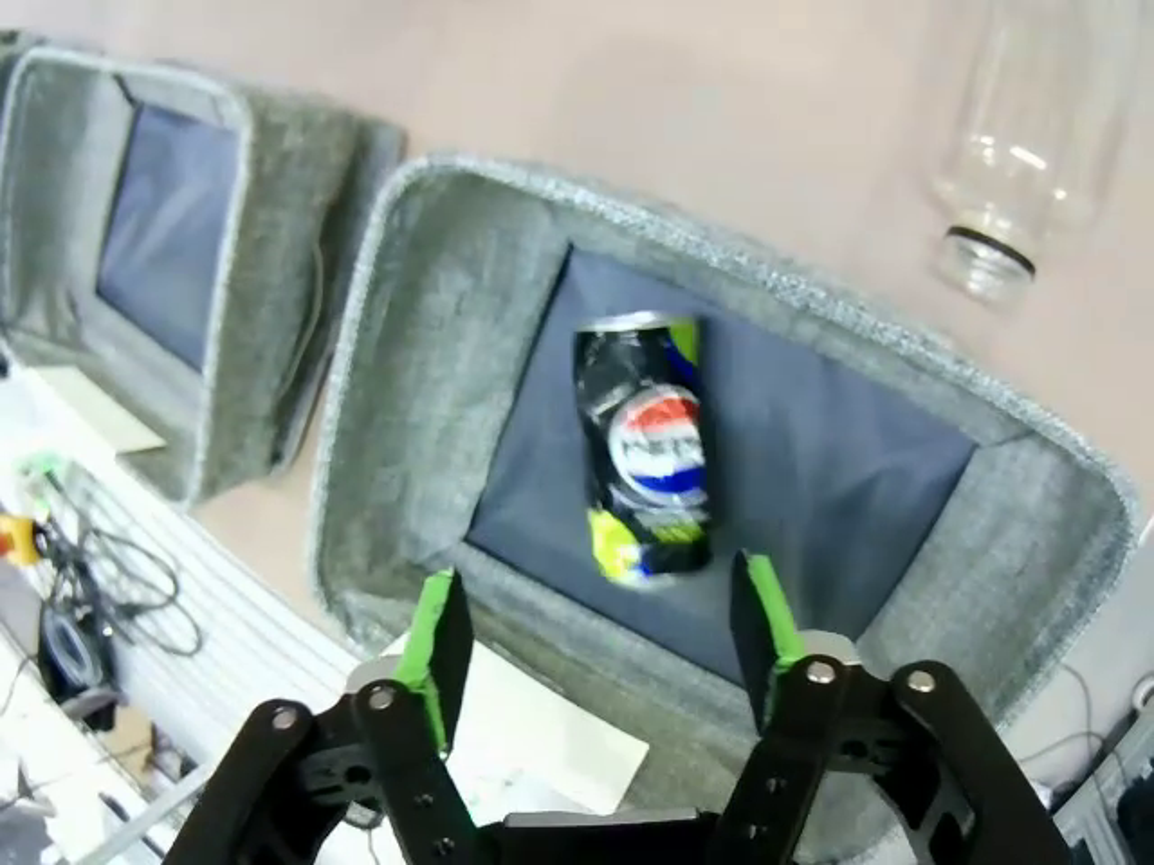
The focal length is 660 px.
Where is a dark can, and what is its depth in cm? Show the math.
Pixel: (635, 361)
Endpoints: (633, 314), (650, 586)
Size in the image = √((650 - 633)² + (586 - 314)²) = 273 px
Physical size ≈ 11.2 cm
Distance = focal length × physical size / size in the image = 660 × 11.2 / 273 = 27.1 cm
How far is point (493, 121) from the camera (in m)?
0.303
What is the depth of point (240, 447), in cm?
31.7
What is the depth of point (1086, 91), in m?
0.212
